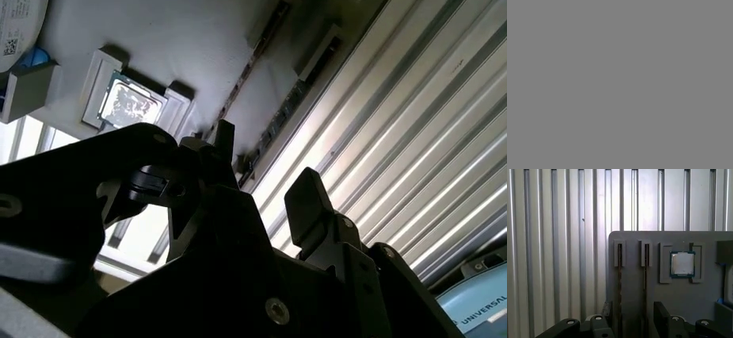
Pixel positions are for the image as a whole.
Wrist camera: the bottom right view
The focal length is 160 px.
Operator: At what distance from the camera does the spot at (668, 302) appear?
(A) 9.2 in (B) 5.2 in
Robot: (A)
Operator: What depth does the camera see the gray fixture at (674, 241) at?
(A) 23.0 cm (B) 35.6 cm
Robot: (A)
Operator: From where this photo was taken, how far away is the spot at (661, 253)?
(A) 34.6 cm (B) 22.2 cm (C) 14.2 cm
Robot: (B)
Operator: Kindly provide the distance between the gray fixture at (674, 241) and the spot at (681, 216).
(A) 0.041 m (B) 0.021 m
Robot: (A)
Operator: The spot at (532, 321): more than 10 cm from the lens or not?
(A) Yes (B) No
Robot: (A)
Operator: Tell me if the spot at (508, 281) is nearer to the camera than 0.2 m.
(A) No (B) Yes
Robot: (A)
